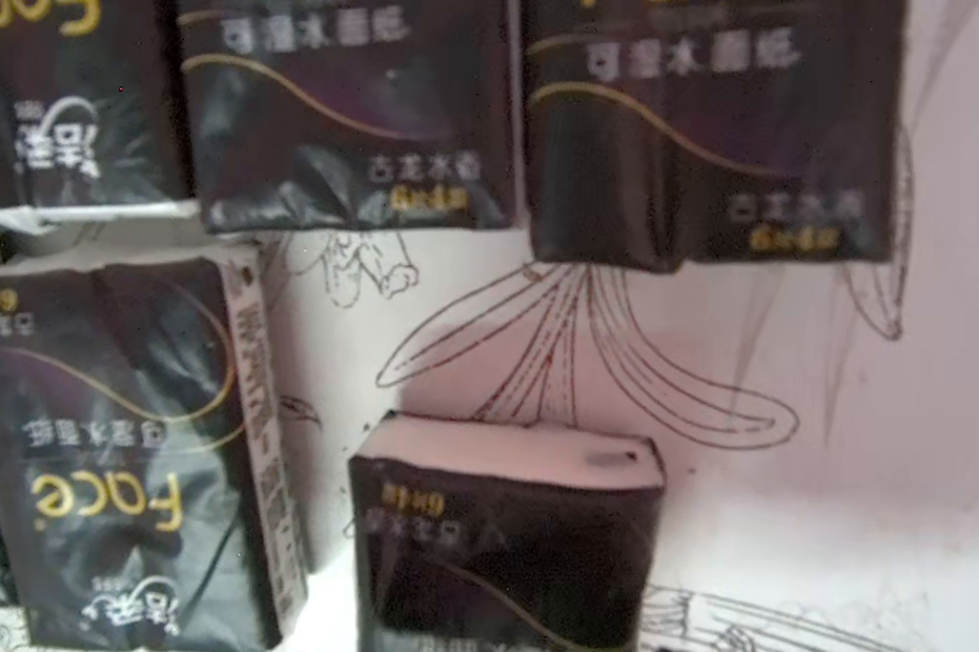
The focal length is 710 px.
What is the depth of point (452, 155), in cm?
9.2
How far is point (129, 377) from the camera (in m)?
0.11
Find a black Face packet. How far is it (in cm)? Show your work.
Position in the image: (509, 520)
Endpoints: (360, 621), (633, 651)
Apparent size = √((633 - 360)² + (651 - 621)²) = 275 px
True size ≈ 3.9 cm
Distance from the camera = focal length × true size / apparent size = 710 × 3.9 / 275 = 10.1 cm
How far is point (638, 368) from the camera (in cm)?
11.6
